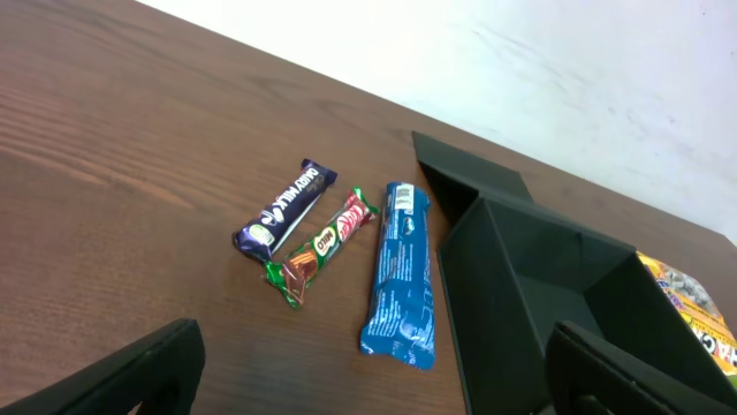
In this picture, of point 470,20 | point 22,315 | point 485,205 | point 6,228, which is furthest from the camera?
point 470,20

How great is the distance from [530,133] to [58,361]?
0.718m

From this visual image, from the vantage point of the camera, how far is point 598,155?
2.427 feet

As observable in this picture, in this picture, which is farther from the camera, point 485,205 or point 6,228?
point 485,205

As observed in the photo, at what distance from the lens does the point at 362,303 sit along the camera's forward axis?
30.1cm

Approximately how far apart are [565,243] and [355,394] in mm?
267

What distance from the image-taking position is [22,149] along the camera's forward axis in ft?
0.891

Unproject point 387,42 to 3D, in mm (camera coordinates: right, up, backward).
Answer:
(25, 257, -577)

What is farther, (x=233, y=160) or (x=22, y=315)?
(x=233, y=160)

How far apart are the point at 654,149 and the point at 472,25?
18.70 inches

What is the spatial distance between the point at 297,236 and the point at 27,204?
7.24 inches

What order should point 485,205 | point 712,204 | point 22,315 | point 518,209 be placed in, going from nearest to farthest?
1. point 22,315
2. point 485,205
3. point 518,209
4. point 712,204

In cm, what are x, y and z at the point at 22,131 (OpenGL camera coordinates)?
(-26.6, 5.8, -28.3)

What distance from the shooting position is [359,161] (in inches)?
17.72

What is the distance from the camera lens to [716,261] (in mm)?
739

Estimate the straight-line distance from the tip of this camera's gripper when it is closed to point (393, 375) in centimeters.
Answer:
19.3

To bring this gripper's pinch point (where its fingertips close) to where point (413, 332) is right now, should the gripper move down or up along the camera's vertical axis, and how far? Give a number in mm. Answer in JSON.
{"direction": "down", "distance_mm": 52}

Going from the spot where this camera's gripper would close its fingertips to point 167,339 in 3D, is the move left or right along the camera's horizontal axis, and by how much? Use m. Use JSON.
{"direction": "left", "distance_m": 0.043}

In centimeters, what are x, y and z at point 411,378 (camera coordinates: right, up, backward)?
(3.0, -12.4, -27.1)

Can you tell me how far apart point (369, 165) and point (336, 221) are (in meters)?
0.156

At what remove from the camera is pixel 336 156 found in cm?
43.8

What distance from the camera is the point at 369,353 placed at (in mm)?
270

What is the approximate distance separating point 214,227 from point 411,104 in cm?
44.6

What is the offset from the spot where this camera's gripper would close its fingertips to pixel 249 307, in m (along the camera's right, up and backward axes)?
(-0.083, -0.035, -0.163)

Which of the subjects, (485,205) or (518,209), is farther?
(518,209)

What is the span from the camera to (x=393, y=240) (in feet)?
1.034

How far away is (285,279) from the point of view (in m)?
0.265
